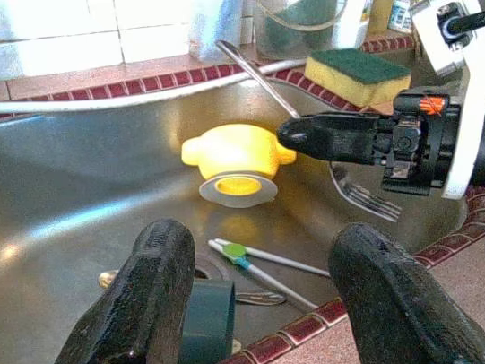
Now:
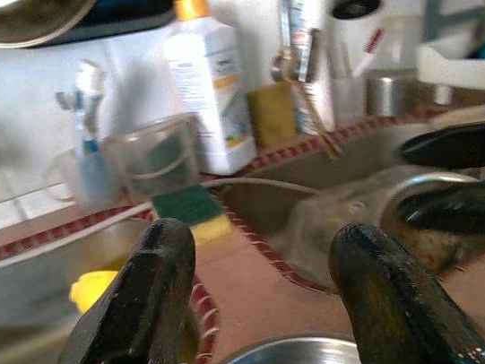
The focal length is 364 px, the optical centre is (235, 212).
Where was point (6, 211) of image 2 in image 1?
[108, 44]
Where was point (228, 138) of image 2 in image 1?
[362, 10]
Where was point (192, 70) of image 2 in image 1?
out of view
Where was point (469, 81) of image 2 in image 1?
out of view
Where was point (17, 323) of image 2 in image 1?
[122, 176]
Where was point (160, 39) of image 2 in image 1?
out of view
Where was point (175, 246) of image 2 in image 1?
on the gripper
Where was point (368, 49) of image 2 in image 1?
out of view
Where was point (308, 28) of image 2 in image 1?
out of view
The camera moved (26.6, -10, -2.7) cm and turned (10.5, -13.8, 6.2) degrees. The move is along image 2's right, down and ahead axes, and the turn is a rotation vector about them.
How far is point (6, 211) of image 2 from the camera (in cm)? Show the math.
In image 1: (108, 44)
Lens distortion: small
Corrected for the turn = (108, 44) rotated by (-10.5, 13.8, -6.2) degrees = (193, 134)
Disparity in x = 193 - 6 = 187 px
Pixels from centre = 193 - 235 = -42 px
Depth = (focal length * move right - pixels from centre * move ahead) / disparity = (364 * 26.6 - (-42) * (-2.7)) / 187 = (9682.4 - 113.4) / 187 = 9569 / 187 = 51.2 cm
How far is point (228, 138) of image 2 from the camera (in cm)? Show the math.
In image 1: (362, 10)
Lens distortion: small
Corrected for the turn = (362, 10) rotated by (-10.5, 13.8, -6.2) degrees = (434, 56)
Disparity in x = 434 - 228 = 206 px
Pixels from centre = 434 - 235 = 199 px
Depth = (focal length * move right - pixels from centre * move ahead) / disparity = (364 * 26.6 - 199 * (-2.7)) / 206 = (9682.4 - (-537.3)) / 206 = 10219.7 / 206 = 49.6 cm
